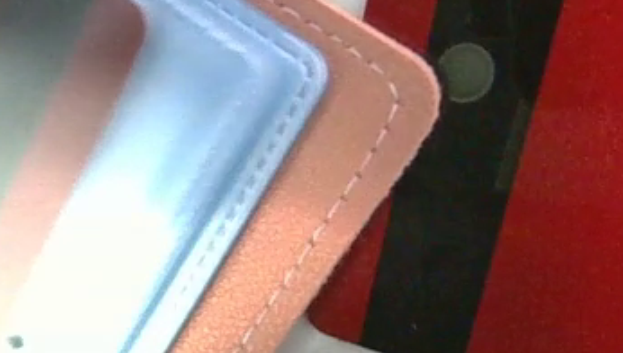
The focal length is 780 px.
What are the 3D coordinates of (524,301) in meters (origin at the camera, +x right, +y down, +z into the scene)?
(0.021, 0.013, 0.082)

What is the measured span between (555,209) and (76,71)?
0.161 ft

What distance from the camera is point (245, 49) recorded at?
0.073 meters

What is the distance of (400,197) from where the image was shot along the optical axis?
0.083 m

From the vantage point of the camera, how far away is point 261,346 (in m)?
0.084

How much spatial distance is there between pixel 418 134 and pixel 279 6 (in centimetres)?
1.8

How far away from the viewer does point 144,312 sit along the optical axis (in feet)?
0.267

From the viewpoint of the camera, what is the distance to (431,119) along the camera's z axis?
77 mm

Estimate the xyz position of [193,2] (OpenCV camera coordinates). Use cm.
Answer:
(-1.1, -1.7, 7.4)

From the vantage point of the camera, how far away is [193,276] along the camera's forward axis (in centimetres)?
8.0

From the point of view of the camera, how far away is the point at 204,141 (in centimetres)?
7.6

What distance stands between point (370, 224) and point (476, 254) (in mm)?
11

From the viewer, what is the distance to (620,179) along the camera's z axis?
3.03 inches

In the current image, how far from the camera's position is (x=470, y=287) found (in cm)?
8.3

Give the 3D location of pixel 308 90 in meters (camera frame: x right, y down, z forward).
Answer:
(-0.001, -0.008, 0.074)

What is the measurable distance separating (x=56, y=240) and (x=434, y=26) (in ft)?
0.147
